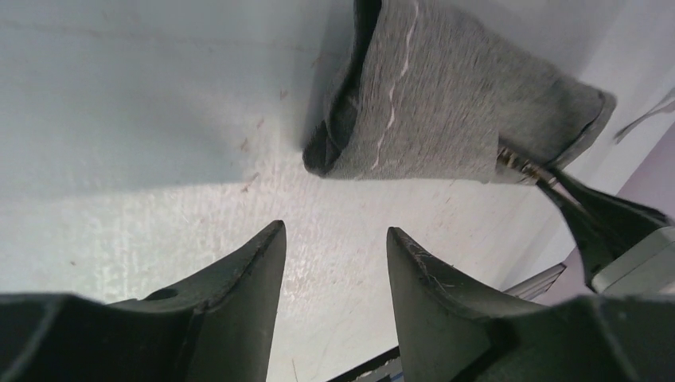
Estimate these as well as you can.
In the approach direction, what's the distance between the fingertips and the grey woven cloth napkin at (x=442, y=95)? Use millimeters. 54
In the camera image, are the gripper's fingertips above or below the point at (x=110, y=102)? below
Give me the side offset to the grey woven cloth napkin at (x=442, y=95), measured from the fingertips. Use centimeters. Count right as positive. +4.9
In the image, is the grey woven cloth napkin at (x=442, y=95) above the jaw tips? yes
